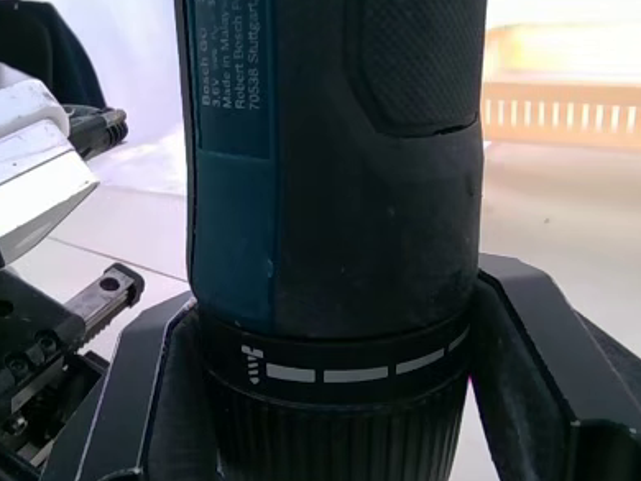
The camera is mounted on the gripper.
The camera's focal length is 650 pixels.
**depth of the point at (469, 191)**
0.076 metres.

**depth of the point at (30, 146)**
0.126 metres.

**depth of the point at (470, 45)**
0.071 metres.

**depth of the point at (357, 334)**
0.079 metres.

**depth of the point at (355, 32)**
0.064 metres.

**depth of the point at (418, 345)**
0.081 metres.

